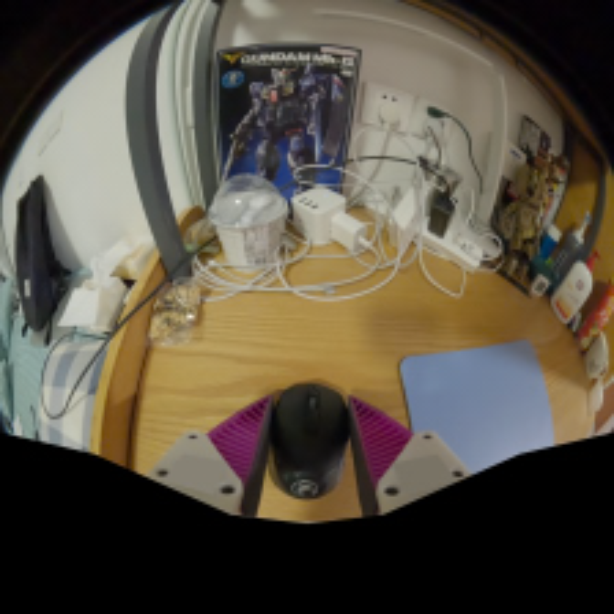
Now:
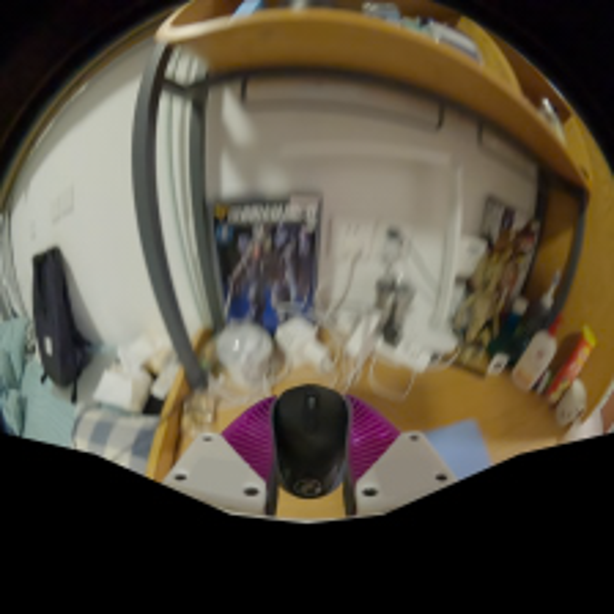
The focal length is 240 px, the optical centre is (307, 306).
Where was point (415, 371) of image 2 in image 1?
[466, 267]
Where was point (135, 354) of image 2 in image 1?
[109, 261]
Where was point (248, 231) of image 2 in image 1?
[264, 75]
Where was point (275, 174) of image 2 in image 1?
[299, 38]
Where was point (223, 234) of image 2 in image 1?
[232, 78]
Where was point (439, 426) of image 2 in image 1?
[502, 340]
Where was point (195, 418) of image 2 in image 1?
[171, 319]
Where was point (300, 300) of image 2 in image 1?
[326, 160]
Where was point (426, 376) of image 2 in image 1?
[476, 277]
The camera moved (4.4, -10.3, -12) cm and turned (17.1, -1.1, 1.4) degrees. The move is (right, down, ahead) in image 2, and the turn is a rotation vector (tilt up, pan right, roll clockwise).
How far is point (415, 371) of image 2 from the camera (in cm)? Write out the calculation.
Match in image 1: (466, 267)
Lens distortion: too large to triangulate
Depth ≈ 45.5 cm
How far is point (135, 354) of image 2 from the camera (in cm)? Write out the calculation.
Match in image 1: (109, 261)
Lens distortion: too large to triangulate
Depth ≈ 50.4 cm
